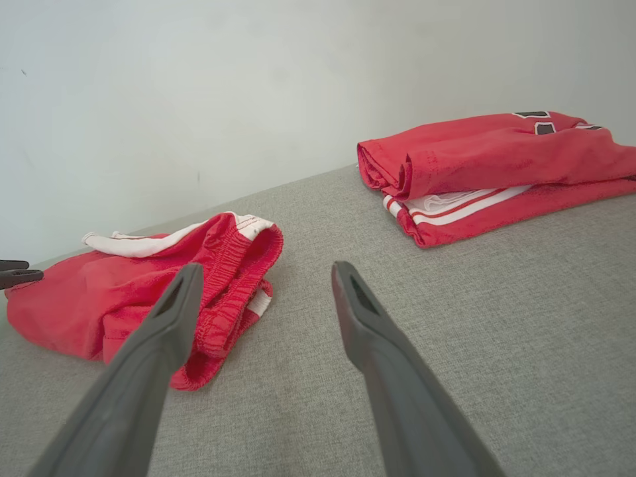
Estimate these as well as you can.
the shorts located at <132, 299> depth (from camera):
0.21 m
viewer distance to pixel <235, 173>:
0.59 m
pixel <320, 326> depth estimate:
0.21 m
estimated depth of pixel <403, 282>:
0.23 m
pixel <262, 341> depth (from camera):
0.21 m
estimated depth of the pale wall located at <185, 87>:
0.52 m
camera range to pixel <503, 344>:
0.18 m
